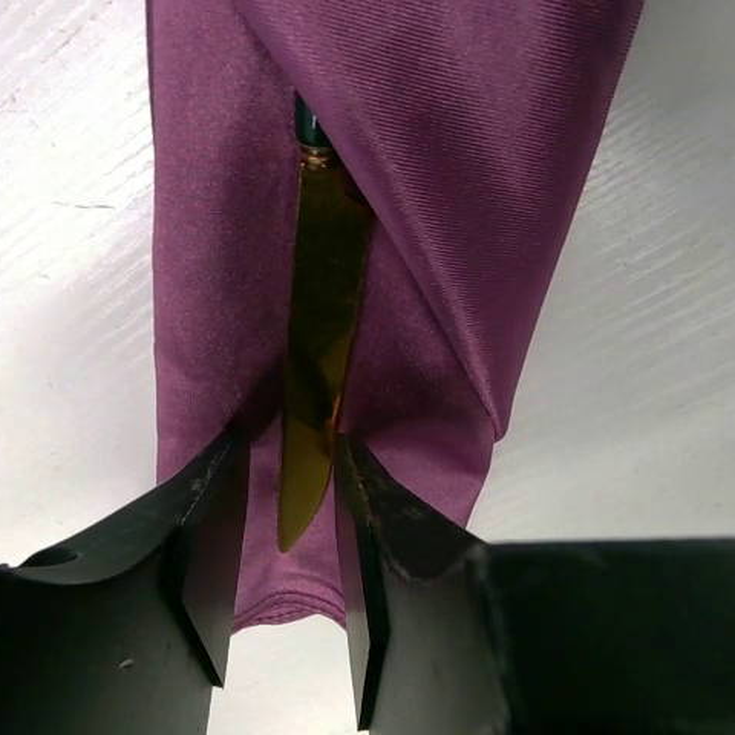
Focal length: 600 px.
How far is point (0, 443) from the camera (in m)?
0.174
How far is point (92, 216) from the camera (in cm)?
13.8
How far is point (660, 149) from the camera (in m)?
0.124
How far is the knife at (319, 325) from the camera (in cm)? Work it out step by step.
Actual size ≈ 1.7 cm
Edge pixels: (288, 324), (356, 327)
Size in pixels = sqrt((356 - 288)^2 + (327 - 324)^2) = 68 px
Depth = focal length * actual size / size in pixels = 600 * 1.7 / 68 = 15.0 cm
